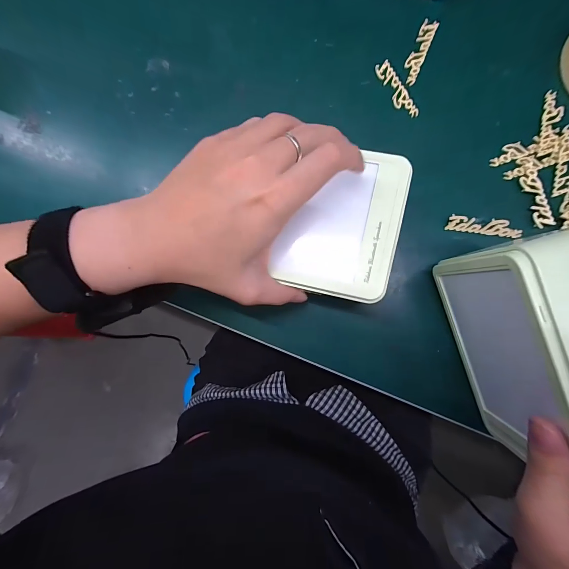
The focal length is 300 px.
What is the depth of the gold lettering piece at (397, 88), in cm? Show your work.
Edges: (381, 63), (413, 117)
Actual span ≈ 5.4 cm
Span in pixels = sqrt((413 - 381)^2 + (117 - 63)^2) = 63 px
Depth = focal length * actual span / span in pixels = 300 * 5.4 / 63 = 25.7 cm
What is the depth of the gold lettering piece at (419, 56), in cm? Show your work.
Edges: (434, 20), (407, 85)
Actual span ≈ 6.0 cm
Span in pixels = sqrt((434 - 407)^2 + (85 - 20)^2) = 70 px
Depth = focal length * actual span / span in pixels = 300 * 6.0 / 70 = 25.7 cm
